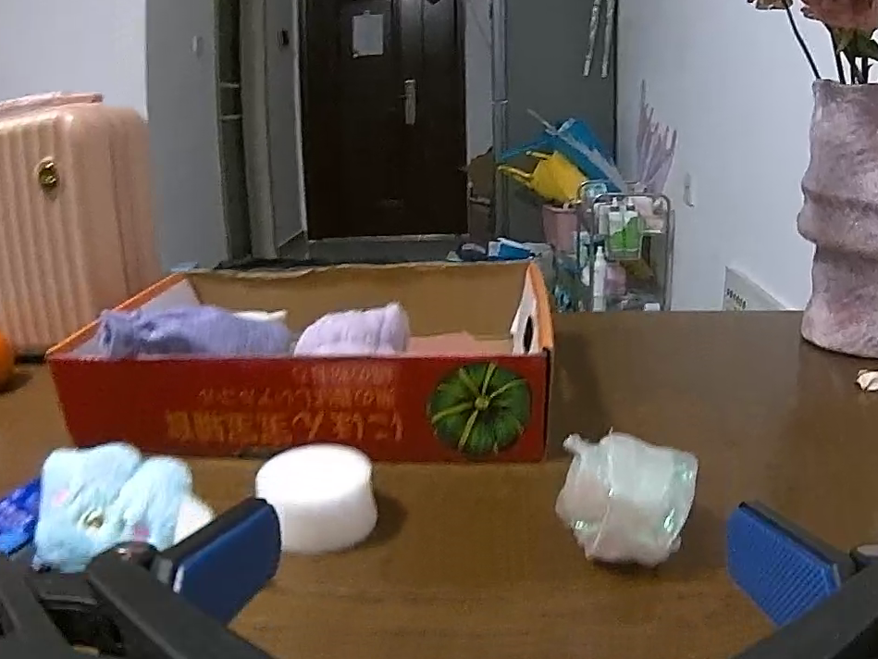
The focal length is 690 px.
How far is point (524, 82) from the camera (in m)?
2.965
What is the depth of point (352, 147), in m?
4.790
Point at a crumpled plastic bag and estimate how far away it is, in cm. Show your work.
Location: (627, 496)
Endpoints: (559, 490), (690, 509)
Span in pixels = √((690 − 559)² + (509 − 490)²) = 132 px
Real span ≈ 6.0 cm
Distance from the camera = focal length × real span ÷ span in pixels = 690 × 6.0 ÷ 132 = 31.4 cm
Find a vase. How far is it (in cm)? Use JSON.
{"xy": [871, 223], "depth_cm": 51.9}
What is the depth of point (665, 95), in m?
2.139
